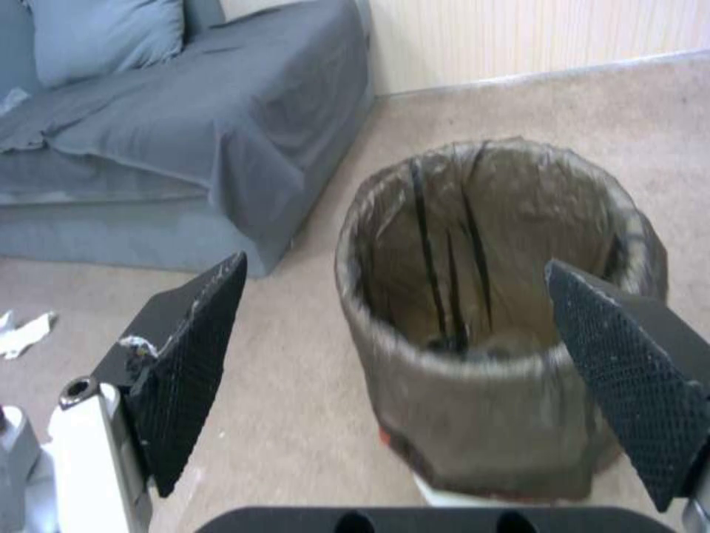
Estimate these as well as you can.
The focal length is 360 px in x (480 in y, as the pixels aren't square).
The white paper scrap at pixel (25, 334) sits 91.8 centimetres from the camera.
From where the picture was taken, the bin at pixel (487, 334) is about 52.2 centimetres away.
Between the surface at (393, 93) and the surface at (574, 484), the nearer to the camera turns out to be the surface at (574, 484).
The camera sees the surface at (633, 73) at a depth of 97.8 centimetres.
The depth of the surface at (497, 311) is 49.9 centimetres.
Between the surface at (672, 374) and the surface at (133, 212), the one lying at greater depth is the surface at (133, 212).
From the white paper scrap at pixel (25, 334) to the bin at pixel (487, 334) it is 111.2 centimetres.
